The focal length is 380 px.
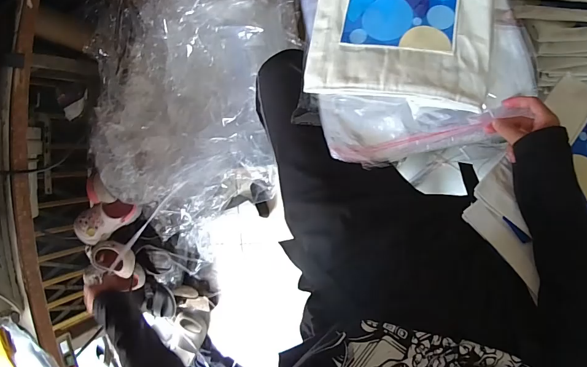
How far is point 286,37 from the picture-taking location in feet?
2.26

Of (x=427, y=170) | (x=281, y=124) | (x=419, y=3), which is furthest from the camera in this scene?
(x=427, y=170)

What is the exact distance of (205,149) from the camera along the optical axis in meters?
0.72

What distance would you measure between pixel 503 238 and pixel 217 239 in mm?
940

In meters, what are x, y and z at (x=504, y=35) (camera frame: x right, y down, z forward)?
(0.268, -0.203, 0.413)

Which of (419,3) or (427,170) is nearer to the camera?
(419,3)

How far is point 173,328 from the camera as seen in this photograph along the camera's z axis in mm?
1292

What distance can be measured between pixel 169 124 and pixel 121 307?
0.43 meters

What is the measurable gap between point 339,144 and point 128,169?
2.002 feet

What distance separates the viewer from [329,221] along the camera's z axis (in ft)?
1.53

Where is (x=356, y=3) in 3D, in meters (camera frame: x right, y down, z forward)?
(0.079, -0.256, 0.488)

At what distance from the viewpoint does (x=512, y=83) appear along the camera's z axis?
1.377 ft

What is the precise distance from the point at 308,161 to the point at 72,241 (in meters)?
1.05

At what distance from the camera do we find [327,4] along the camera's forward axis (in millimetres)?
503

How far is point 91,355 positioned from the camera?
5.039 ft

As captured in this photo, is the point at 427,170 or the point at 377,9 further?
the point at 427,170

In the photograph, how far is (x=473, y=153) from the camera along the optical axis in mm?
903

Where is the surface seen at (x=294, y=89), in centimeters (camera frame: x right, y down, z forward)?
(-0.1, -13.4, 53.0)

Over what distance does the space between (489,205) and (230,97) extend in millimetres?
529

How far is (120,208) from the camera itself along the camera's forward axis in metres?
1.01

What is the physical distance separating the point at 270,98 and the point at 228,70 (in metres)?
0.24

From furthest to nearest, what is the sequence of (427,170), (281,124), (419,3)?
1. (427,170)
2. (281,124)
3. (419,3)
